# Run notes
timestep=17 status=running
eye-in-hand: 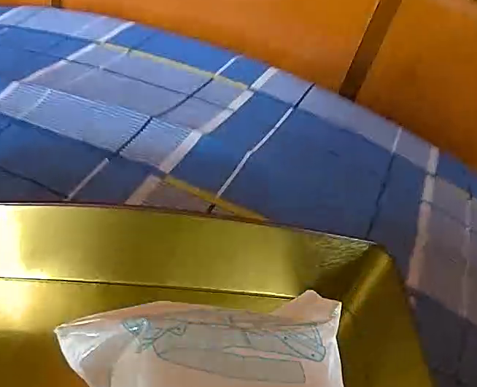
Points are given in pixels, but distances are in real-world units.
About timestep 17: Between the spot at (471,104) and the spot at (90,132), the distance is 352 mm.
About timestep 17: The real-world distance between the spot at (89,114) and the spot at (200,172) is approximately 108 mm.
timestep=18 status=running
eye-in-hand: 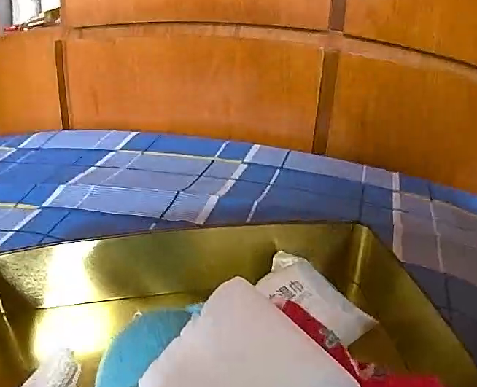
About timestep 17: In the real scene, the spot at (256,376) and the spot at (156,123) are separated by 268 mm, point to point.
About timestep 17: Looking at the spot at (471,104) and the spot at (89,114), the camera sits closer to the spot at (89,114).
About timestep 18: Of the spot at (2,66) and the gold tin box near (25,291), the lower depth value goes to the gold tin box near (25,291).
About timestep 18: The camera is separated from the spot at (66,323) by 283 mm.
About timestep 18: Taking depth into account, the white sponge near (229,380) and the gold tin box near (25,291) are 220 mm apart.
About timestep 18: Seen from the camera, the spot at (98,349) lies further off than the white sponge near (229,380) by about 138 mm.
